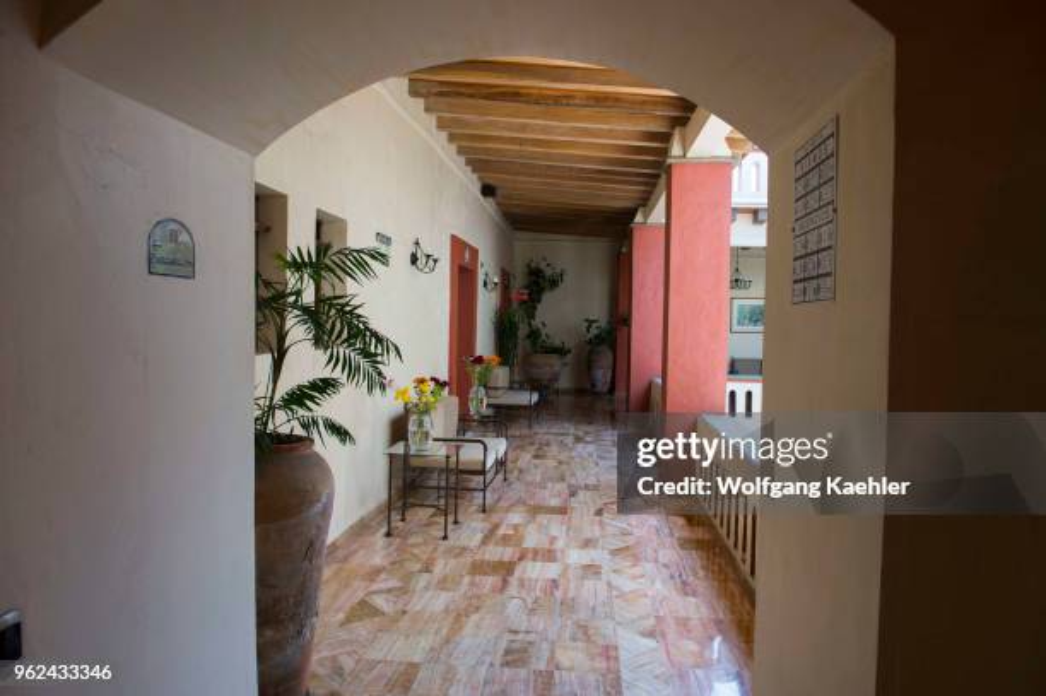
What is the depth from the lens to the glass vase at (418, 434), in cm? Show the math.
Opposite edges: (420, 411), (420, 451)
Real size across the view ≈ 25.9 cm
Size in pixels = 451 − 411 = 40 px
Focal length ≈ 670 px
Depth = focal length × real size ÷ size in pixels = 670 × 25.9 ÷ 40 = 433.8 cm
